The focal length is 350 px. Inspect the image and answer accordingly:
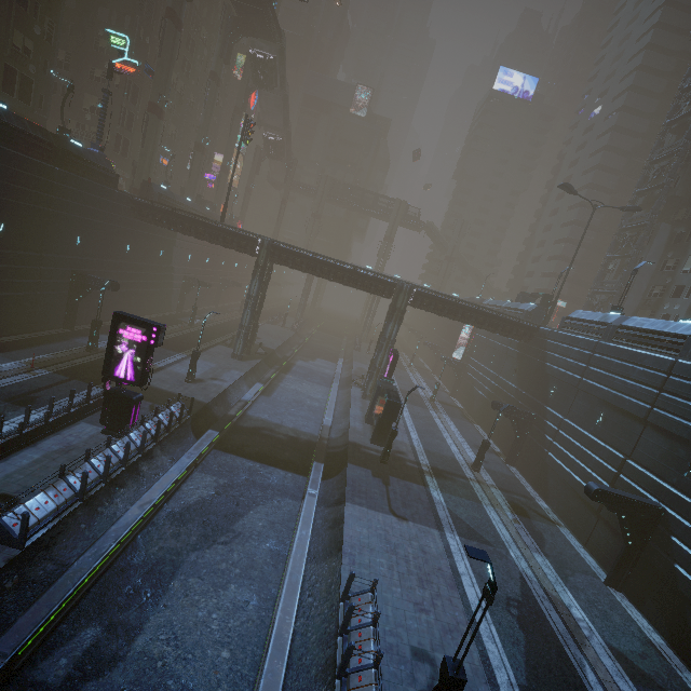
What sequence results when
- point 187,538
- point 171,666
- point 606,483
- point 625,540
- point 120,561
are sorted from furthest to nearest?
point 606,483 > point 625,540 > point 187,538 > point 120,561 > point 171,666

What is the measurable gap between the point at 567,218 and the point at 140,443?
70.6 meters

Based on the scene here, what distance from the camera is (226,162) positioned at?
56250 millimetres

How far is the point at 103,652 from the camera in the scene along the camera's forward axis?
960cm

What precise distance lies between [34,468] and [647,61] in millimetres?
86197

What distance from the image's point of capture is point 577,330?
27531 mm

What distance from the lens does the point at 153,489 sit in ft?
49.1

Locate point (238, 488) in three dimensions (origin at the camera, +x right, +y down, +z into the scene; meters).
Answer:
(-5.53, 7.36, 17.78)

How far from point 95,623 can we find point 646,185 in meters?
59.6

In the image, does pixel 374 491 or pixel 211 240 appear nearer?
pixel 374 491

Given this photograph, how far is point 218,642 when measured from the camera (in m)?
10.7

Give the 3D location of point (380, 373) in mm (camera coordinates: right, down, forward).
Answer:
(3434, 2694, 33812)

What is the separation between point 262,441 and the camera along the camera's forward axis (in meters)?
23.0

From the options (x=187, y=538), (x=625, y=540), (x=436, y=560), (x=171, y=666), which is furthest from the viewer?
(x=625, y=540)

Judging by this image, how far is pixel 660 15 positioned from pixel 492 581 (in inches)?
3290

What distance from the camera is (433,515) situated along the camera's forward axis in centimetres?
1886

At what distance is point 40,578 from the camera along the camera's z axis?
10656 millimetres

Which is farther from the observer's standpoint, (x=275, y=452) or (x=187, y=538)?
(x=275, y=452)

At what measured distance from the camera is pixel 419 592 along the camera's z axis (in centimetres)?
1357

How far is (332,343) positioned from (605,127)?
58366 millimetres

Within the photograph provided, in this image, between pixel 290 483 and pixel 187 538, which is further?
pixel 290 483

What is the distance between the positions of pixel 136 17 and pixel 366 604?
56530 millimetres

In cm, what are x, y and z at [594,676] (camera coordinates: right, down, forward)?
(892, 1186, 1238)
